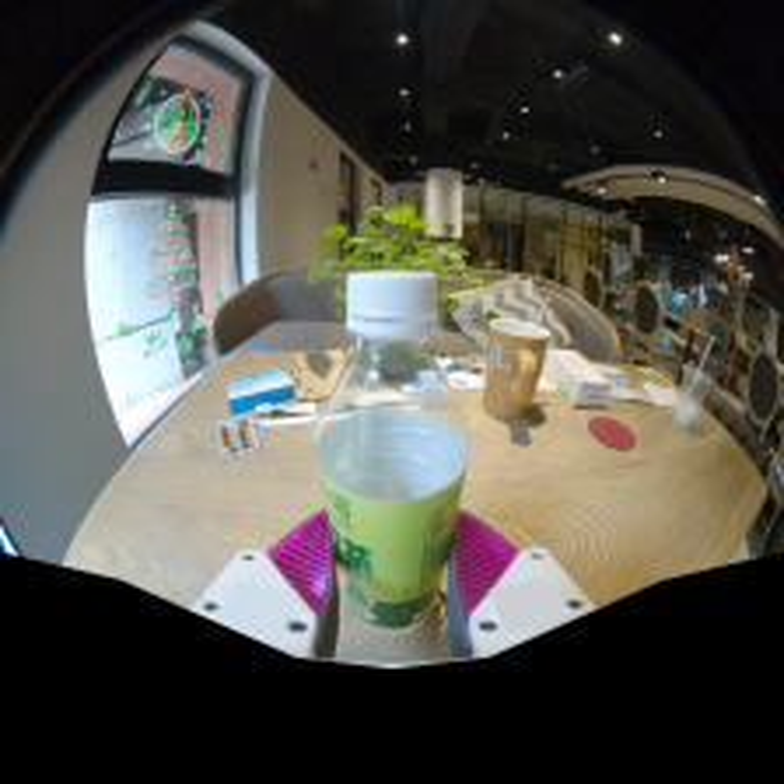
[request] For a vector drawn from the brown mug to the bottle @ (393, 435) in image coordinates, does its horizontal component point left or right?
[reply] Left.
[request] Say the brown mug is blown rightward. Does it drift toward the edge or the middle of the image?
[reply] The edge.
